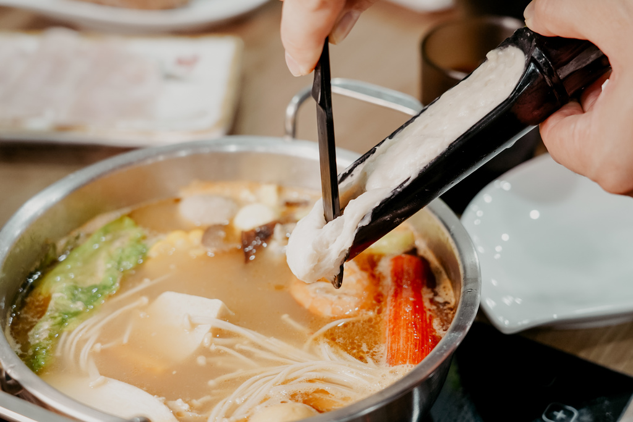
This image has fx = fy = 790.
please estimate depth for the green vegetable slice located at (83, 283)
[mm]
432 millimeters.
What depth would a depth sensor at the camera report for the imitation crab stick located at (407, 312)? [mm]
408 millimeters.
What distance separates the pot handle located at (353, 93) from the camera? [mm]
473 millimeters.
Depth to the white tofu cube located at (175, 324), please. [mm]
408 millimeters.
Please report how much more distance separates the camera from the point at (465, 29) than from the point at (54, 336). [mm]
197 millimeters.
